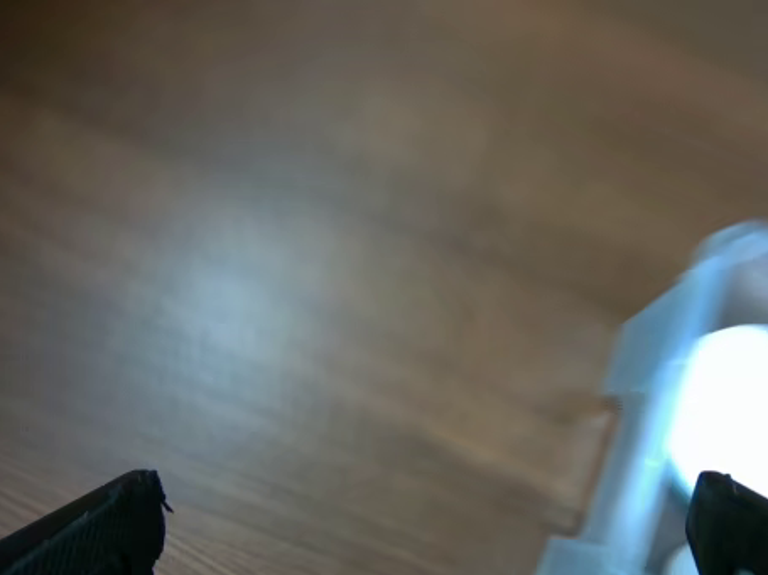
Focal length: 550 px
**Question:** Quick one: lateral offset from the jaws to the container located at (x=763, y=279)?
**Answer:** right: 190 mm

**Question:** How far past the fingertips, in the pointing direction, is the container located at (x=763, y=279)?
**Answer:** 214 mm

